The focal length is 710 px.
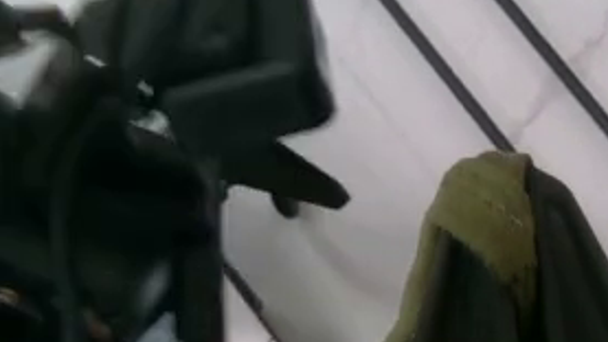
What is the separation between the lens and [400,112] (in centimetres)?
97.4

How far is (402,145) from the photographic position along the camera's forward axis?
0.958m

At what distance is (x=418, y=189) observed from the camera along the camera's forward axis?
0.937 metres

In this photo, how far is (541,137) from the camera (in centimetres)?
94.9

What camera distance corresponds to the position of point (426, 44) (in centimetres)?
100.1

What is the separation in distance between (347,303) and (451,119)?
0.953ft

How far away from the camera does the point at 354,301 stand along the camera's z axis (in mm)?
895

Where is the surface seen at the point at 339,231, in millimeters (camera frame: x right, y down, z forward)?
(49, 78, 925)

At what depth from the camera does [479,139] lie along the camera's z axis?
3.127ft

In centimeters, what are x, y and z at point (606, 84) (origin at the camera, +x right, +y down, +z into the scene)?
(43.8, -12.8, 97.1)

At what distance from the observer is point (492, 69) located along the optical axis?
98.6 centimetres

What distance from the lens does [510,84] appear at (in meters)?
0.977

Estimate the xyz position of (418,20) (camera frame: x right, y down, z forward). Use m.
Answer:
(0.167, -0.217, 1.017)
